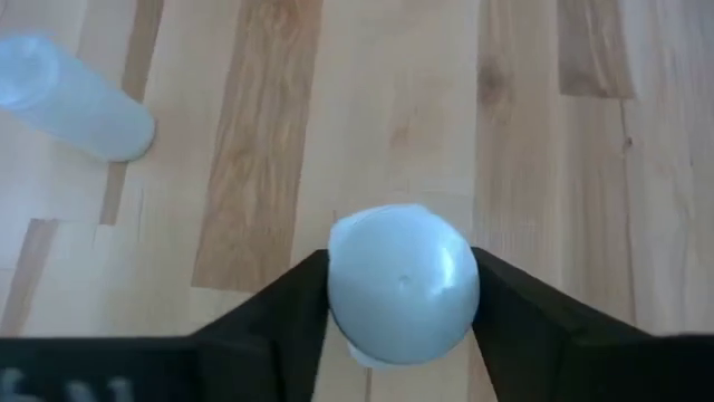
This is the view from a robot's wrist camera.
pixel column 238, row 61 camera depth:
20 centimeters.
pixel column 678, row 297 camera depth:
17 centimeters.
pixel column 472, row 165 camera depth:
18 centimeters.
